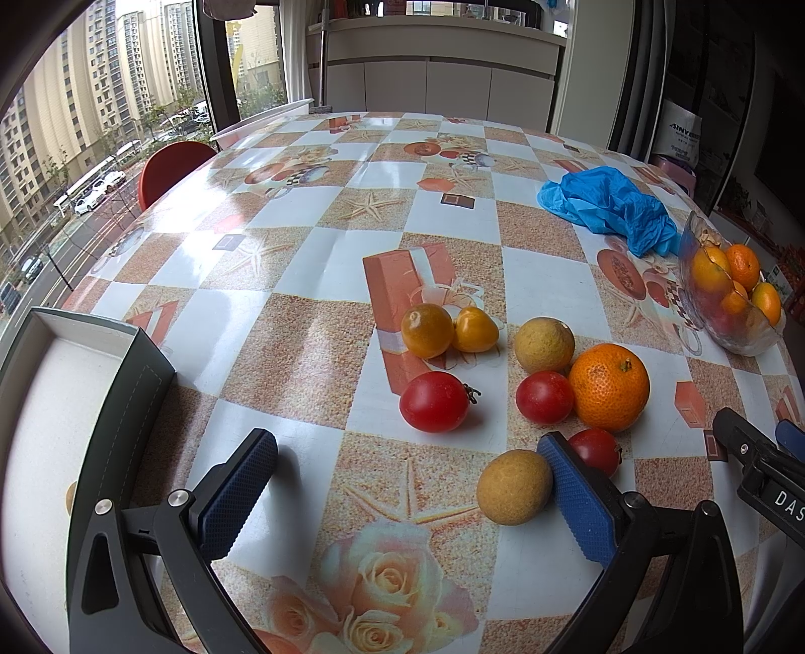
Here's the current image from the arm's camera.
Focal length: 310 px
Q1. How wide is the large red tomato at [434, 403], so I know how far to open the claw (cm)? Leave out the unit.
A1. 2.3

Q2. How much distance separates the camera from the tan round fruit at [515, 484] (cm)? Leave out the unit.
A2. 8.7

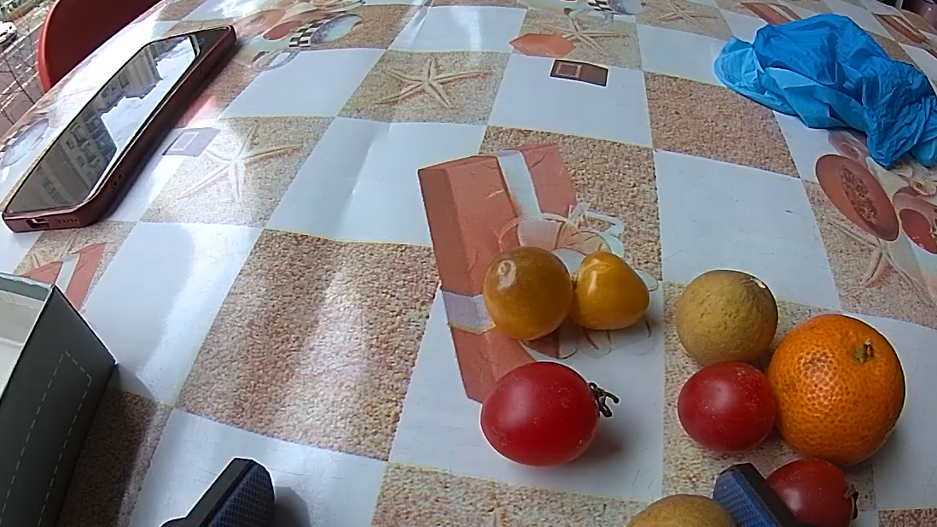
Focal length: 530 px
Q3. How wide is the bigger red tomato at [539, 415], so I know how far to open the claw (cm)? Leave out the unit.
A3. 2.3

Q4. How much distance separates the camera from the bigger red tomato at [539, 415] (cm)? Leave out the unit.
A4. 10.5

